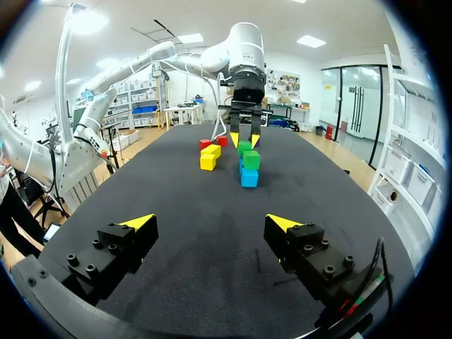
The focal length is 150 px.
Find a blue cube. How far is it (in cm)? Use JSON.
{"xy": [250, 176], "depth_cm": 28.4}
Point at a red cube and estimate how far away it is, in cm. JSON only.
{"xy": [205, 143], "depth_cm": 45.8}
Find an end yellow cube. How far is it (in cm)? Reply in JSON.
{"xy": [207, 160], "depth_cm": 35.2}
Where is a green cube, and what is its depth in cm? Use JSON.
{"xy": [244, 145], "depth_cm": 34.0}
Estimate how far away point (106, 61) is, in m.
2.825
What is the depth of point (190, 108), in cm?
224.5
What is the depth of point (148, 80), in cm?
379.0
